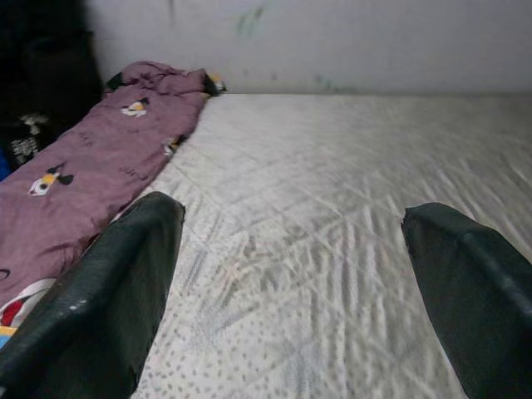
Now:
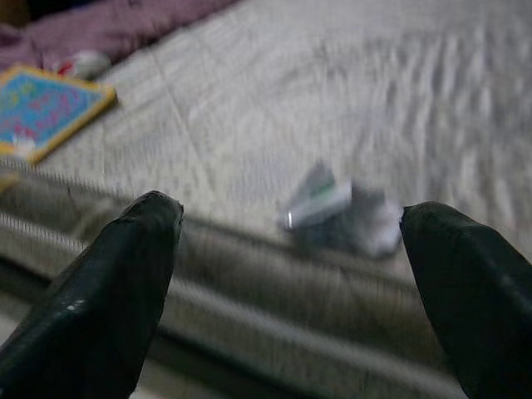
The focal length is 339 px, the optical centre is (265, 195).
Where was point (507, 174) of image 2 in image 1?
out of view
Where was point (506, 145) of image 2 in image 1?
[402, 376]
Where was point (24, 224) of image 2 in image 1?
out of view
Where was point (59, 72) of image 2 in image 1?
[4, 317]
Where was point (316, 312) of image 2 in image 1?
out of view
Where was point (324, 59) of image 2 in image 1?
[256, 262]
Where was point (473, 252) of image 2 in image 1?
on the gripper
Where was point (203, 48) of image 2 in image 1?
hidden
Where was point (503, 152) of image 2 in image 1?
[401, 387]
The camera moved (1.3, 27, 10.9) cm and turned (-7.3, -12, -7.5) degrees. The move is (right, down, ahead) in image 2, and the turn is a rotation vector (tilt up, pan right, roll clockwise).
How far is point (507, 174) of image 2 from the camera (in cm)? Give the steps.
In image 1: out of view, so can't triangulate
Depth ≈ 30.5 cm
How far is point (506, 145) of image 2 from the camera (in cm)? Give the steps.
In image 1: (402, 376)
Lens distortion: small
With the camera's turn undone = (402, 376) rotated by (7.3, 12, 7.5) degrees = (457, 360)
Shift in y = 360 − 145 = 215 px
Pixels from centre = 360 − 195 = 165 px
Depth = (focal length × move down − pixels from centre × move ahead) ÷ shift = (339 × 27 − 165 × 10.9) ÷ 215 = (9153 − 1798.5) ÷ 215 = 7354.5 ÷ 215 = 34.2 cm
